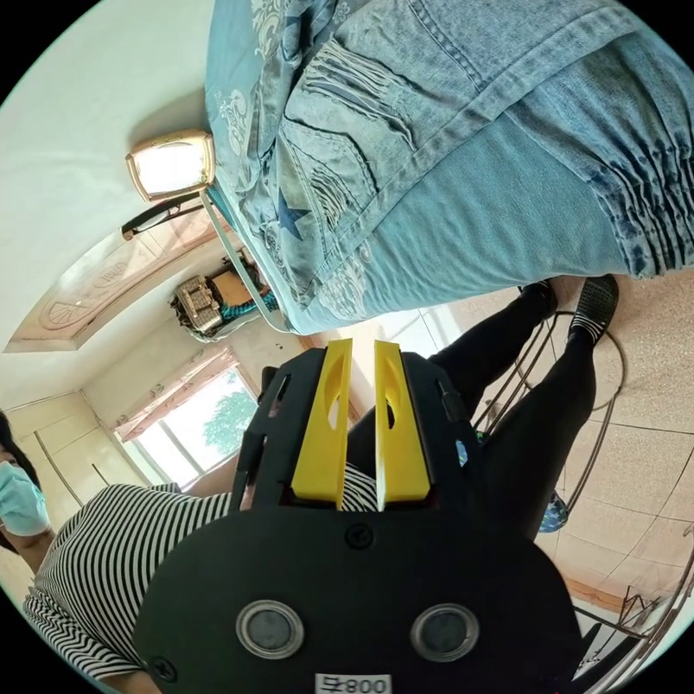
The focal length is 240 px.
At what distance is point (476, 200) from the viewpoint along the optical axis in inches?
7.49

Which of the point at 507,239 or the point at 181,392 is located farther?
the point at 181,392

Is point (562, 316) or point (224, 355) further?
point (224, 355)

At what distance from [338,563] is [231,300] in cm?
265.2

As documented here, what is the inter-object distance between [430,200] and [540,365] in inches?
34.26

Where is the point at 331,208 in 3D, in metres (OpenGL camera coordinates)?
(-0.029, 0.237, -0.381)

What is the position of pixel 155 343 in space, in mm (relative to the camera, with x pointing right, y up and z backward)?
(-2398, 50, -2524)

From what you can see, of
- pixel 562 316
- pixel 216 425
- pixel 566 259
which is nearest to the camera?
pixel 566 259

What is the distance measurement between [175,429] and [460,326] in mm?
3698

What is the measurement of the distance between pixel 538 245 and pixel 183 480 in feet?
14.82

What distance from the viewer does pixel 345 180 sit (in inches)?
12.55

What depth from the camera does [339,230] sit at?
1.306 feet

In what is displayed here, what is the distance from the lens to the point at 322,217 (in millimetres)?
409

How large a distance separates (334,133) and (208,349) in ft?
10.20

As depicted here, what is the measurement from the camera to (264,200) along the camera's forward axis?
550 millimetres

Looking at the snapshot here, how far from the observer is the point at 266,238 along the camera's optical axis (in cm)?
71.5

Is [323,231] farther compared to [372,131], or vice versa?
[323,231]

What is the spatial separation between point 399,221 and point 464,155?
0.418 ft

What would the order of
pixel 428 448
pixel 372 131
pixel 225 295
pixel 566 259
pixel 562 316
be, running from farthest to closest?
pixel 225 295 > pixel 562 316 > pixel 372 131 > pixel 566 259 > pixel 428 448

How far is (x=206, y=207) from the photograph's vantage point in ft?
3.18

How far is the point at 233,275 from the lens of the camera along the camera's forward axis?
7.908ft

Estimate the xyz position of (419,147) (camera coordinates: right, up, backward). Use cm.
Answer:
(7.4, 21.4, -20.1)

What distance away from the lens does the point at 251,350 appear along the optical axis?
9.930ft
